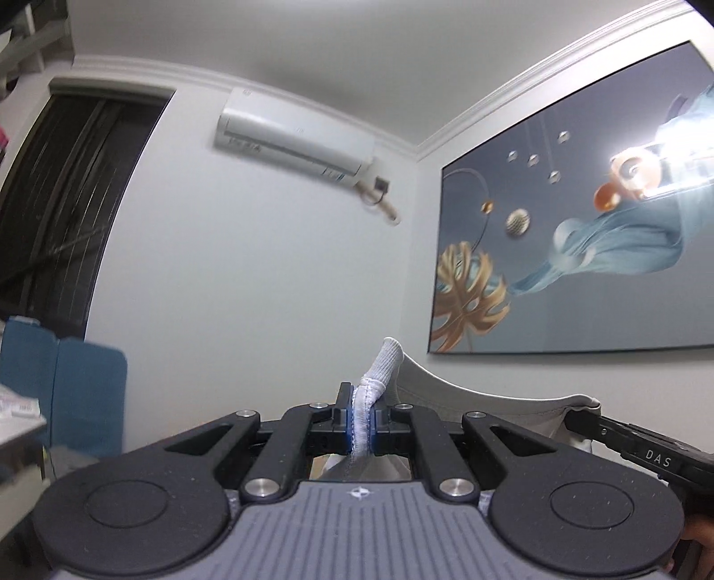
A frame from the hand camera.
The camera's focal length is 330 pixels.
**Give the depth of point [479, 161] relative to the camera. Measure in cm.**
142.5 cm

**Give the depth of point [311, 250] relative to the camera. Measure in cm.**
163.5 cm

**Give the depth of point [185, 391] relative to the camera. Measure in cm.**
130.5 cm

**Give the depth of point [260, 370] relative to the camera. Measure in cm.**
146.7 cm

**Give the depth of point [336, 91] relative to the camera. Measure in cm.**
158.7 cm

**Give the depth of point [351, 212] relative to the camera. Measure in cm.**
175.7 cm

